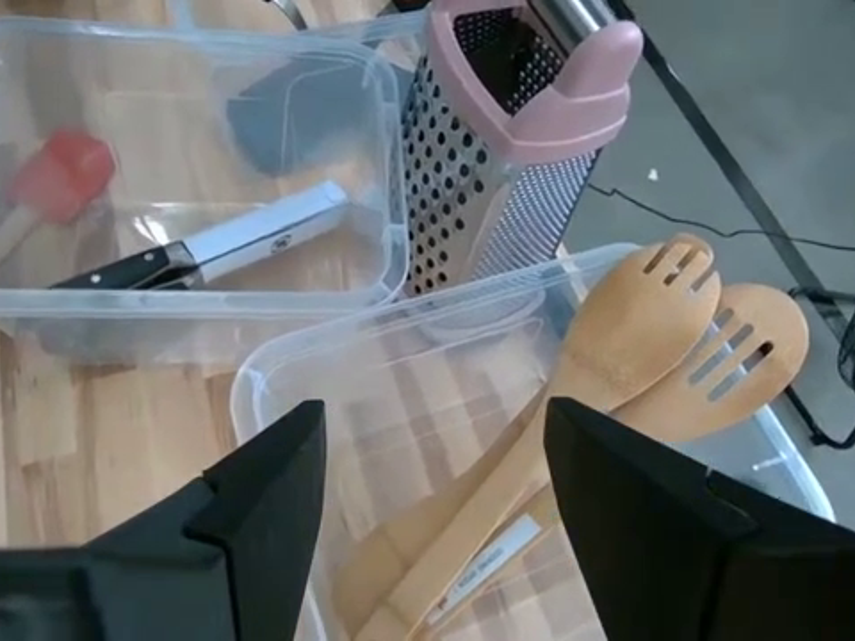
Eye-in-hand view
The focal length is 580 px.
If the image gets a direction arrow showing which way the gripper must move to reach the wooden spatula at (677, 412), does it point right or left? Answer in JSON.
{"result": "right"}
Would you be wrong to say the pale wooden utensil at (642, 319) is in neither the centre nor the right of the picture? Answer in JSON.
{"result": "yes"}
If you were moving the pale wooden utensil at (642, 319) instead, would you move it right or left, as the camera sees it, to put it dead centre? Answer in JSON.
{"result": "left"}
